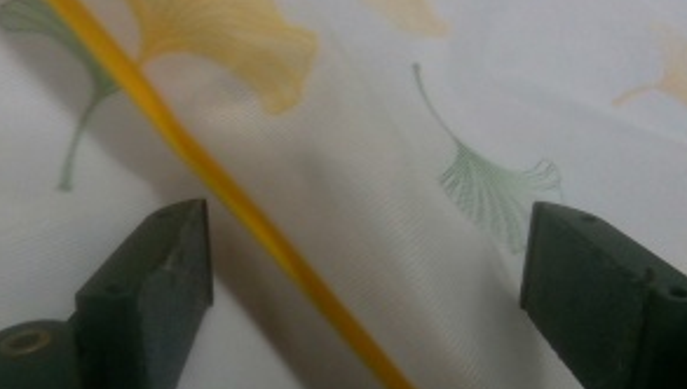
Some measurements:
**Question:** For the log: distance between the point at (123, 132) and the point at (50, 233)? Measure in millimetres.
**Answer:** 28 millimetres

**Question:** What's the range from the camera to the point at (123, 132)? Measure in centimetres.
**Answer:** 11.7 centimetres

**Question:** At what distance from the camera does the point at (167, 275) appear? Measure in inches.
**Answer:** 2.9 inches

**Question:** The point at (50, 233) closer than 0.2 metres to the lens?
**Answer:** Yes

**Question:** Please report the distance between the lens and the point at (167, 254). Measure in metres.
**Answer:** 0.073 metres

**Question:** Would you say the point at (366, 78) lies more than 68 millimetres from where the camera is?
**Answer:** Yes

